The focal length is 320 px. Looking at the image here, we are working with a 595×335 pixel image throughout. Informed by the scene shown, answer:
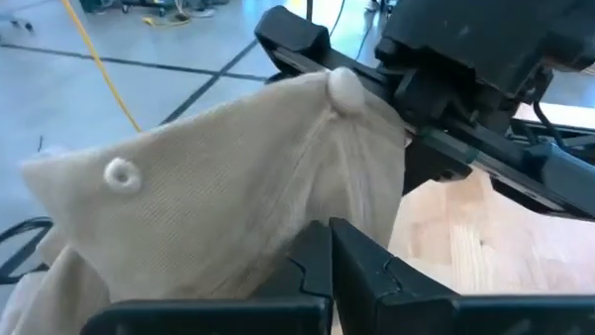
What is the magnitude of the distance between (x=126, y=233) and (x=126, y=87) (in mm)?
2850

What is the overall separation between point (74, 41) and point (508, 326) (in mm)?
4252

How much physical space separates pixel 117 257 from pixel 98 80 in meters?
3.150

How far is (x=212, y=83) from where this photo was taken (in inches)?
100.62

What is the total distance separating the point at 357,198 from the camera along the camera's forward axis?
11.3 cm

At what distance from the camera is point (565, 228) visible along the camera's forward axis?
384 millimetres

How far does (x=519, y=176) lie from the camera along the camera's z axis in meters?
0.140

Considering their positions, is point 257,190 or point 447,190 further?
point 447,190

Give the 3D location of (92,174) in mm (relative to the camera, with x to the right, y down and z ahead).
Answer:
(-61, 2, 94)

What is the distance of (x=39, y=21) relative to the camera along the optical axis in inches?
150.20

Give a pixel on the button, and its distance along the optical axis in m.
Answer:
(347, 90), 0.107 m

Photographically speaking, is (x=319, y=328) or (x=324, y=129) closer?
(x=319, y=328)

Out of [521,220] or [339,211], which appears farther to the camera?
[521,220]

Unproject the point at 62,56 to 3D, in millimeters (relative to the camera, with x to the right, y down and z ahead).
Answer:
(-2285, -1075, 3087)

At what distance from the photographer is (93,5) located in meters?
4.062

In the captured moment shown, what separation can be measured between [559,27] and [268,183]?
0.102 metres

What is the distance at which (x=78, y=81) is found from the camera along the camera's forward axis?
2.675 meters

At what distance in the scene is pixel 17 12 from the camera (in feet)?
12.813
